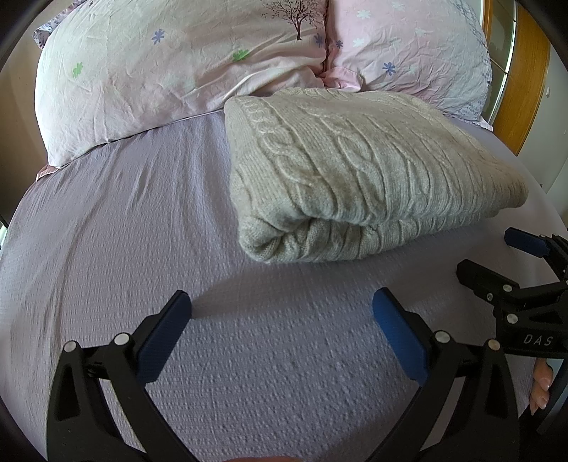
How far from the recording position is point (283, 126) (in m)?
0.095

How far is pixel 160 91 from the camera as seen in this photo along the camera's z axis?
0.662ft

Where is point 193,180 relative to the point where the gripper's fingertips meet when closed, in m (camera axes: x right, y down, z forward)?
(-0.072, -0.077, 0.033)

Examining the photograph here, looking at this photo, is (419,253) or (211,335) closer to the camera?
(211,335)

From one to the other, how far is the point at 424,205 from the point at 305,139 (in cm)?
6.4

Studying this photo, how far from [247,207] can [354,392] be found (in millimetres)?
98

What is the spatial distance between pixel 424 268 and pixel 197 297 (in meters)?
0.141

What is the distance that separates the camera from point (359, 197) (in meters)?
0.080

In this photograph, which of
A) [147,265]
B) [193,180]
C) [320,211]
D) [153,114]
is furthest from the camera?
[153,114]

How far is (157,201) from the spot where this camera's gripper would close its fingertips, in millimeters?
117

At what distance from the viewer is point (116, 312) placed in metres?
0.096

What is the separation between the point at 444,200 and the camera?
8.6 cm

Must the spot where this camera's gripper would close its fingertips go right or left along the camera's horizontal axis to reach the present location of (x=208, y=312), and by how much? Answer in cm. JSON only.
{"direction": "left", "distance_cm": 3.8}

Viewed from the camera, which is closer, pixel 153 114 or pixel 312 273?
pixel 312 273

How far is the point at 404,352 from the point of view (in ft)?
0.219

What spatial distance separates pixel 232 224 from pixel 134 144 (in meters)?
0.215

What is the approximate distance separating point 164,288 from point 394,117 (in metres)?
0.174

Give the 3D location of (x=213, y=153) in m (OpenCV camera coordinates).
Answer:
(-0.064, -0.074, 0.187)

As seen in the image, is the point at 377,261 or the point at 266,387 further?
the point at 377,261

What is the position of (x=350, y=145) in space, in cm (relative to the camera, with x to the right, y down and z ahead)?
(2.9, -3.7, 8.5)

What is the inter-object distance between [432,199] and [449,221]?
4.4 cm

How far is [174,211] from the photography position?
5.67 inches

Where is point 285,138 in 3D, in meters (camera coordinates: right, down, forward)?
(0.001, -0.041, 0.090)

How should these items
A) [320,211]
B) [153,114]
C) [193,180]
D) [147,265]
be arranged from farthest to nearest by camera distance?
[153,114]
[193,180]
[147,265]
[320,211]

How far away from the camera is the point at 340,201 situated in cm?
7.8

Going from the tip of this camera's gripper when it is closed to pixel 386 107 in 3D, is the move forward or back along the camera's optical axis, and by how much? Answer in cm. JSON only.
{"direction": "forward", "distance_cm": 4.1}

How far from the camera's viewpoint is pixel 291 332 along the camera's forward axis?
99 millimetres
